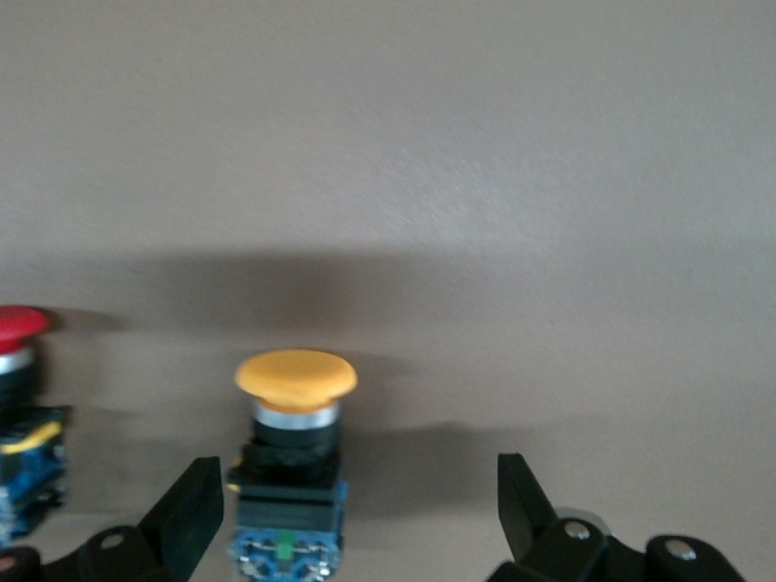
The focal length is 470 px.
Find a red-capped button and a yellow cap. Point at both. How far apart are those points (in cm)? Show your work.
Red-capped button: pixel (20, 321), depth: about 16.2 cm
Yellow cap: pixel (292, 381), depth: about 15.9 cm
Gap in the image plane: about 9.8 cm
Depth gap = 16.2 - 15.9 = 0.3 cm
Distance = sqrt(gap in the image plane^2 + depth gap^2) = sqrt(9.8^2 + 0.3^2) = 9.8 cm
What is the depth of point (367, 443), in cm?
18.5
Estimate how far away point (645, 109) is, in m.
0.175
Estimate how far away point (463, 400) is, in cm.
18.4
